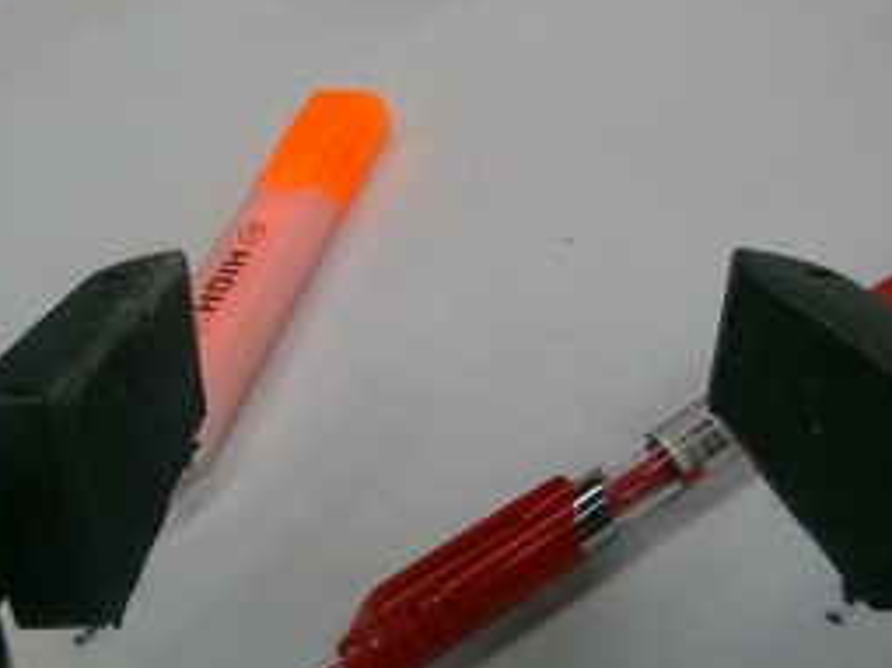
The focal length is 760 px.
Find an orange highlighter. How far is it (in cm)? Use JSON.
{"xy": [281, 246], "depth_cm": 18.0}
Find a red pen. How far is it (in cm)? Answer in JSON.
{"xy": [519, 561], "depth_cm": 12.6}
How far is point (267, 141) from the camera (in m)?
0.23
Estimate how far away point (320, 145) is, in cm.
19.7
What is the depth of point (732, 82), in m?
0.20
